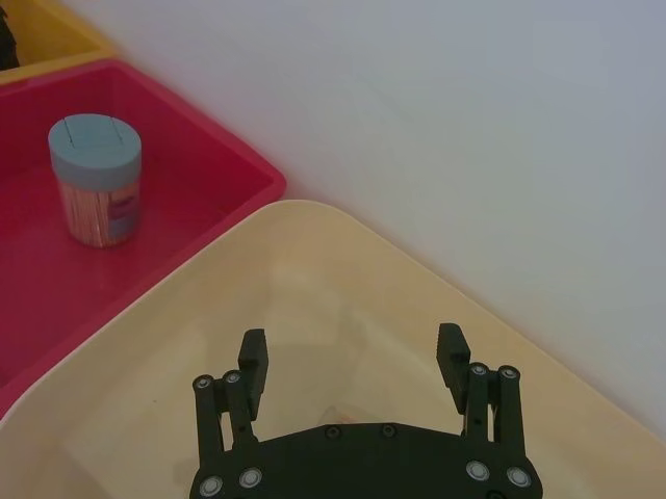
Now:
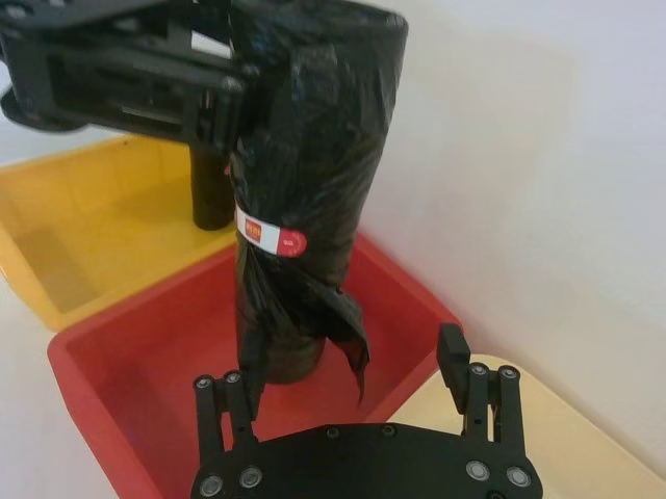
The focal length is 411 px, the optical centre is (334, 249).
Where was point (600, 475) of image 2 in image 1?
[421, 294]
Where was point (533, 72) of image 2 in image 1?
out of view
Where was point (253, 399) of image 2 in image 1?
on the gripper
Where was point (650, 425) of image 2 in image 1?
[462, 242]
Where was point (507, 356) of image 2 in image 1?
[342, 206]
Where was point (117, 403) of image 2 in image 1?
out of view
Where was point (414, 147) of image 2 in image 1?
out of view
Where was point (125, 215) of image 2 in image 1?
out of view
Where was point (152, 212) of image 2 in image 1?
out of view
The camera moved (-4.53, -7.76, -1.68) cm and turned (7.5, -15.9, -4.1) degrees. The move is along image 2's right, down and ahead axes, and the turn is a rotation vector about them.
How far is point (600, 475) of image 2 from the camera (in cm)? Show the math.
Match in image 1: (421, 294)
Lens distortion: small
Without the rotation = (421, 294) rotated by (-7.5, 15.9, 4.1) degrees = (549, 369)
Parallax in y = 369 - 475 = -106 px
Pixels from centre = 369 - 249 = 120 px
Depth = (focal length * move down - pixels from centre * move ahead) / parallax = (411 * (-7.76) - 120 * (-1.68)) / (-106) = (-3189.36 - (-201.6)) / (-106) = -2987.76 / (-106) = 28.2 cm
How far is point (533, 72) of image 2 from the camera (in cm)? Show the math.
Match in image 1: out of view, so can't triangulate
Depth by eye ≈ 24.1 cm
